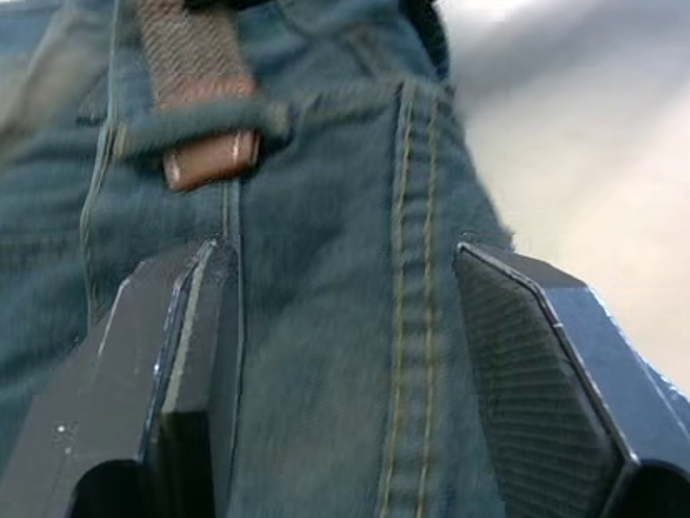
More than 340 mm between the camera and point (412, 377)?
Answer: no
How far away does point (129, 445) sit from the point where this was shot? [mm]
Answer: 57
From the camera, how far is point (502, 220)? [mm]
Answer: 176
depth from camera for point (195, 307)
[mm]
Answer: 72
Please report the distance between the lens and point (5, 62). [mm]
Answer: 318
